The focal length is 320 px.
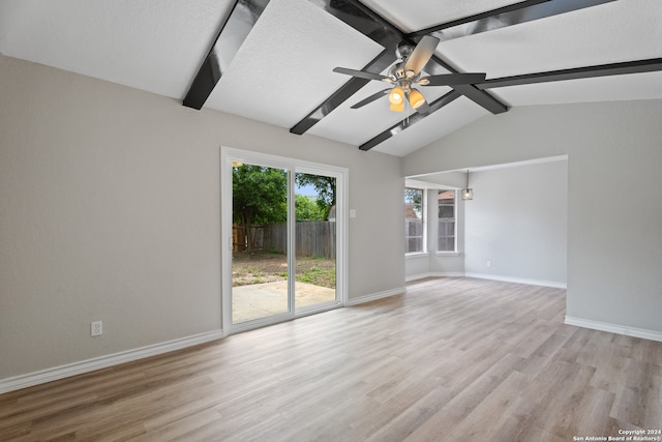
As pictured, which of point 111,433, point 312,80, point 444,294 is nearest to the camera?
point 111,433

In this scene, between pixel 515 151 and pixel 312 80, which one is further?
pixel 515 151

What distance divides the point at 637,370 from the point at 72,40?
542 cm

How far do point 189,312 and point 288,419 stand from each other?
1.82 metres

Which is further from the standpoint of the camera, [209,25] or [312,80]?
[312,80]

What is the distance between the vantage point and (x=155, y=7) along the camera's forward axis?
2.28 m

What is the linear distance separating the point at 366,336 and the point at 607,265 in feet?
10.1

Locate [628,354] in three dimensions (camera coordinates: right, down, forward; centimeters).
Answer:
(296, 133, 320)

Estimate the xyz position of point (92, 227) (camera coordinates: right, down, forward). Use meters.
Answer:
(-2.13, 0.06, 2.87)

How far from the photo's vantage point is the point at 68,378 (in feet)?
8.96

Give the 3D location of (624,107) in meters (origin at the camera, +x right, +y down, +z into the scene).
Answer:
(3.47, -1.35, 3.80)

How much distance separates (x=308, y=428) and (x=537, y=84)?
4182 millimetres

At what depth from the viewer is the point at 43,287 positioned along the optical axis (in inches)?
105

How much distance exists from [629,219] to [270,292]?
175 inches

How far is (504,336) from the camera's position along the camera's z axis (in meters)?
3.68

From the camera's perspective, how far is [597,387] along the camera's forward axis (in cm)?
254

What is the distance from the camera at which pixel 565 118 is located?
13.8 feet

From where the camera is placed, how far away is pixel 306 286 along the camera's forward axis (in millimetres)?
4711

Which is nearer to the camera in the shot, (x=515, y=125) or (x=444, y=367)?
(x=444, y=367)

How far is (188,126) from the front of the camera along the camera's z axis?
342cm

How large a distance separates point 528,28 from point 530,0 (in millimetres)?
368

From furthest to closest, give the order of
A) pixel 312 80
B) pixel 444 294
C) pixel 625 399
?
pixel 444 294 > pixel 312 80 > pixel 625 399

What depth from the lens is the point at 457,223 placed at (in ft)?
25.7
